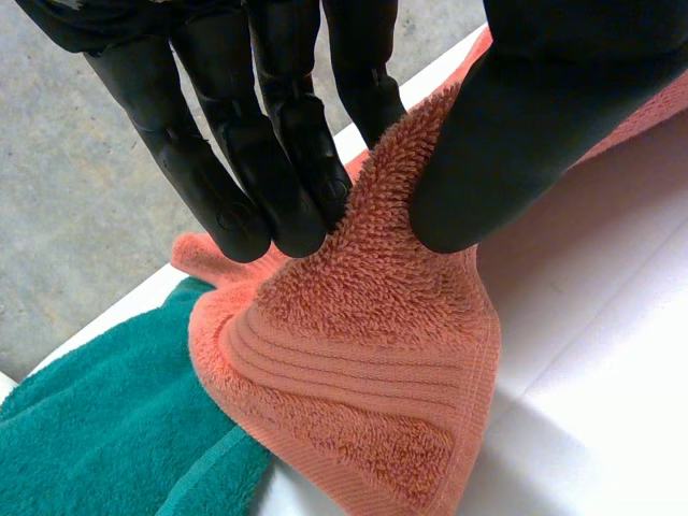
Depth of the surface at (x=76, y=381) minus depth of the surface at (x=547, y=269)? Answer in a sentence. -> Relative to the camera, the surface at (x=76, y=381) is deeper than the surface at (x=547, y=269) by 5.8 cm.
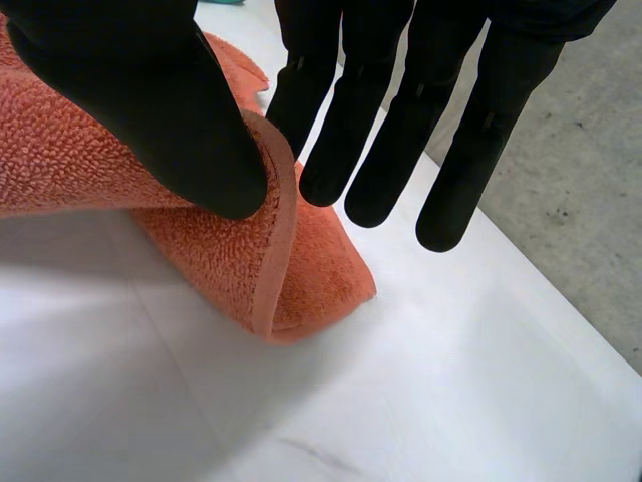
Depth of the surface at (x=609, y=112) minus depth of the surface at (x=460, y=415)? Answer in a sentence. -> Relative to the camera, the surface at (x=609, y=112) is deeper than the surface at (x=460, y=415) by 25.4 cm.
